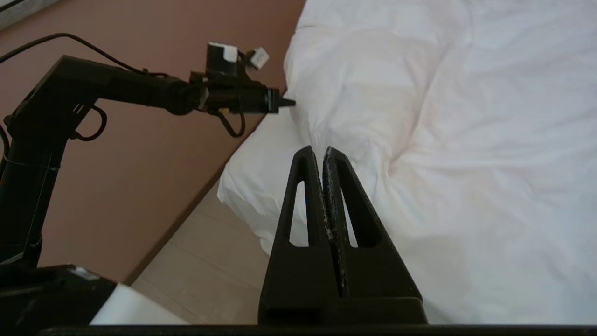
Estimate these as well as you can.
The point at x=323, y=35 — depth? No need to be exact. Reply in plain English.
I'd estimate 82 centimetres.

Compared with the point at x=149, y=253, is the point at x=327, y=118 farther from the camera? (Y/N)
N.

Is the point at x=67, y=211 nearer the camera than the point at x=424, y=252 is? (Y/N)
N.

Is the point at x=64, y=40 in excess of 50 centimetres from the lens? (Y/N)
Y.

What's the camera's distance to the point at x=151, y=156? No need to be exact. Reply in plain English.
Close to 137 centimetres.

